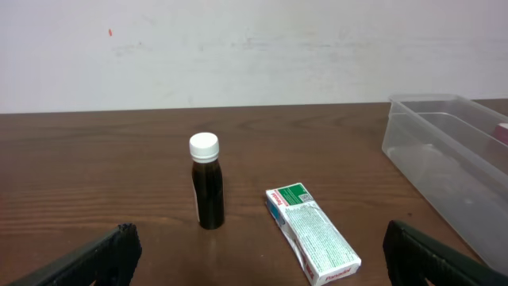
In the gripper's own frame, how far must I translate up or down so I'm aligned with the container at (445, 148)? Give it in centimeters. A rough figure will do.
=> 7 cm down
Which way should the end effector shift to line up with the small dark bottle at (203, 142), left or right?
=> left
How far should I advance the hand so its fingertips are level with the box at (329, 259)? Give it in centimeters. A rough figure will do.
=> 10 cm
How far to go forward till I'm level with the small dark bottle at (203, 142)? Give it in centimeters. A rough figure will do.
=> 16 cm
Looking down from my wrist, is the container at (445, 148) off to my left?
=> no
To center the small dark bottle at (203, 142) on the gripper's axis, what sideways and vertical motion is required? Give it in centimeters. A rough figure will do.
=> 5 cm to the left and 4 cm down
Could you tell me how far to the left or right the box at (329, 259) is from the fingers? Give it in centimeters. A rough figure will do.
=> 7 cm to the right
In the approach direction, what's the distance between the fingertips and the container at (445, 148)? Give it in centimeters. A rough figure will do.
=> 21 cm
